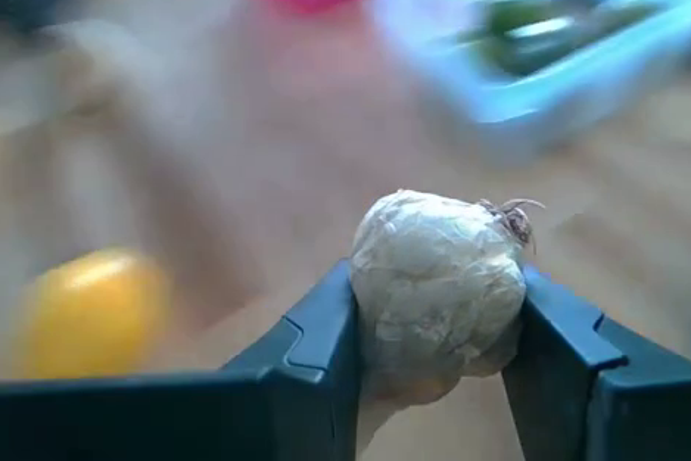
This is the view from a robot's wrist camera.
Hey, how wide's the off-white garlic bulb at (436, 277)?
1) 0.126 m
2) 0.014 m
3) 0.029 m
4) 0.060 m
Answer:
3) 0.029 m
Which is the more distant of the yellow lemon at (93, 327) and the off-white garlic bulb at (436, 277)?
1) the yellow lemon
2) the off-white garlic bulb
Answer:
1) the yellow lemon
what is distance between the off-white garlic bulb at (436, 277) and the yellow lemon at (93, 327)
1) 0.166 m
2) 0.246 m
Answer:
1) 0.166 m
